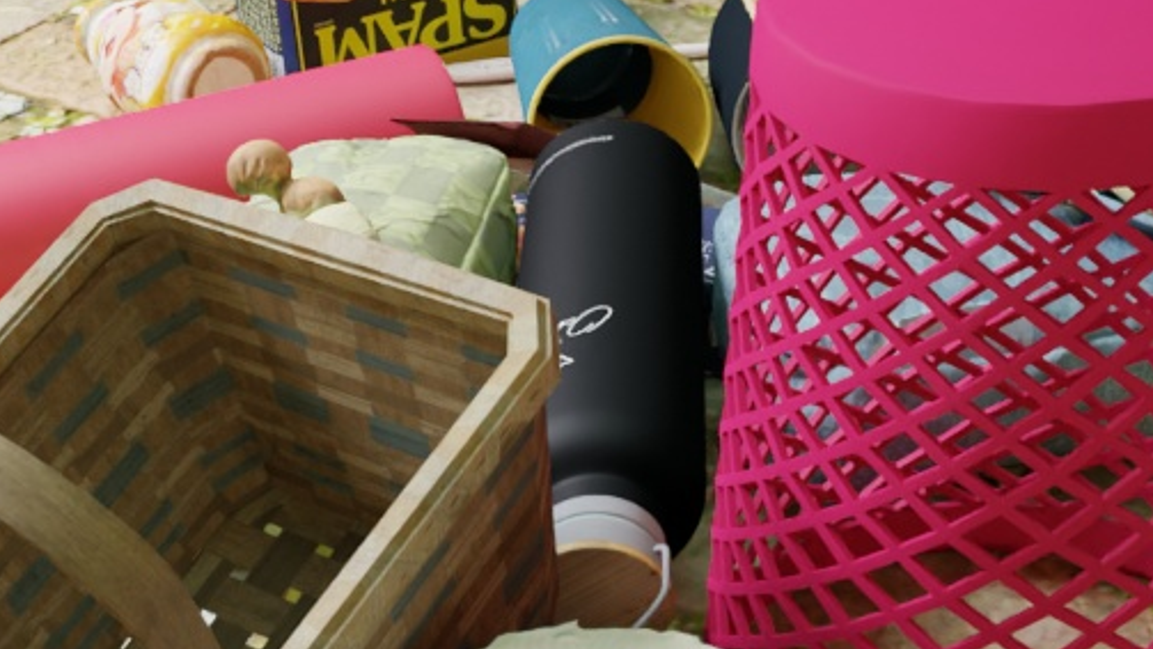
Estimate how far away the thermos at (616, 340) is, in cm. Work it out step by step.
Edge pixels: (600, 116), (652, 622)
Actual size across the view ≈ 15.5 cm
Size in pixels = √((652 − 600)² + (622 − 116)²) = 509 px
Focal length ≈ 2100 px
Distance from the camera = focal length × actual size ÷ size in pixels = 2100 × 15.5 ÷ 509 = 63.9 cm
